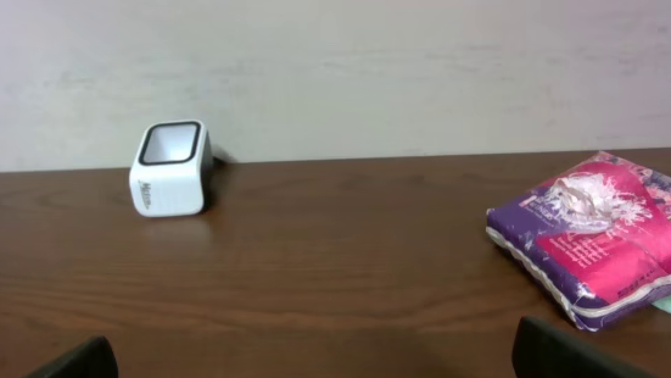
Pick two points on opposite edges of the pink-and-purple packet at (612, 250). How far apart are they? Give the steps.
Actual size ≈ 12.4 cm
Endpoints: (571, 170), (641, 306)
Apparent size = sqrt((641 - 571)^2 + (306 - 170)^2) = 153 px
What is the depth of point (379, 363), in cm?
28.8
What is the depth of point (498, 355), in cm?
28.6
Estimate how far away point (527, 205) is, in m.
0.35
